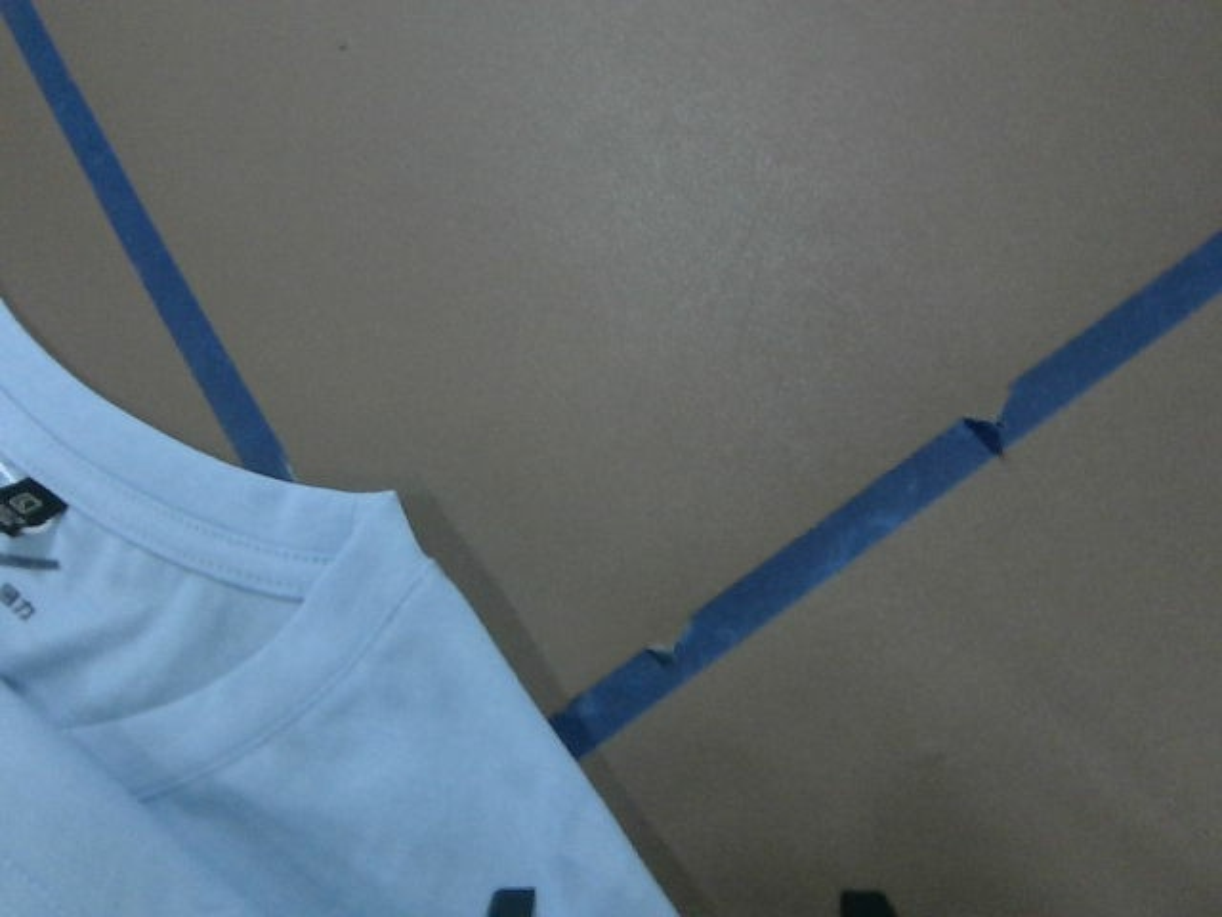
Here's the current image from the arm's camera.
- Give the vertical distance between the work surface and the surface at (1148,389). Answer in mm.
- Roughly 0 mm
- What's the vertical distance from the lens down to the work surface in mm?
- Roughly 178 mm
